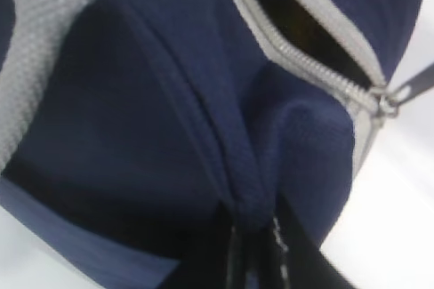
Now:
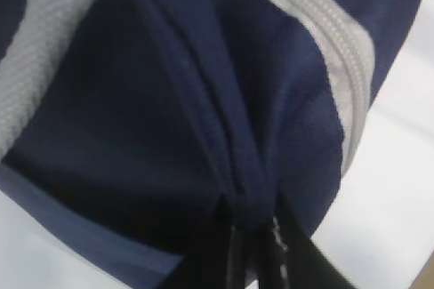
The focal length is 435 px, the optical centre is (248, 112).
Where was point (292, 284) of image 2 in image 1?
on the gripper
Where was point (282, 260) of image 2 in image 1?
on the gripper
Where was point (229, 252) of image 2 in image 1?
on the gripper
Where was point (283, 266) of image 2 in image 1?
on the gripper
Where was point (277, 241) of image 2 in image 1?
on the gripper
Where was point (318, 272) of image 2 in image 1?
on the gripper
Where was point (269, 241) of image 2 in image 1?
on the gripper
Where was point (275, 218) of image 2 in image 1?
on the gripper
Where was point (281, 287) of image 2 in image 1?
on the gripper
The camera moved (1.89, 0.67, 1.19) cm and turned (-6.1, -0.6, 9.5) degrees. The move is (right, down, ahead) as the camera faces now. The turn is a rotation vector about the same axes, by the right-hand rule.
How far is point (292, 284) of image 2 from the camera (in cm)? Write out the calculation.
In image 1: it moves with the camera, so can't triangulate
Depth by eye ~ 7.5 cm
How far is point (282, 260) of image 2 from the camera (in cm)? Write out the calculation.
In image 1: it moves with the camera, so can't triangulate
Depth by eye ~ 8.4 cm
